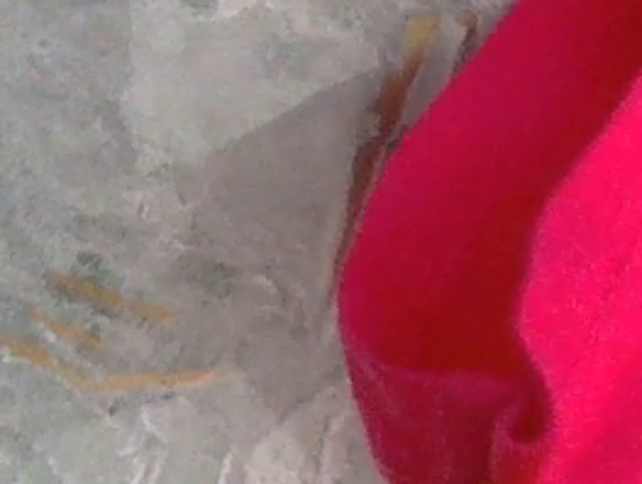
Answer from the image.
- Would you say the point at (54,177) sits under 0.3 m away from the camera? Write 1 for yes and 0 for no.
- 1
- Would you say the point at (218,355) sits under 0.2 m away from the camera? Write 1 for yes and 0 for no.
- 1
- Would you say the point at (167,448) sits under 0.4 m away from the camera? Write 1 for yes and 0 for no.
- 1
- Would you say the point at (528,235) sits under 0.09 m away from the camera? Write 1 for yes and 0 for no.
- 0
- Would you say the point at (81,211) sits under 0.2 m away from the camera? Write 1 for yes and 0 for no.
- 1
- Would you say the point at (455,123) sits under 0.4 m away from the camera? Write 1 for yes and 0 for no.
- 1
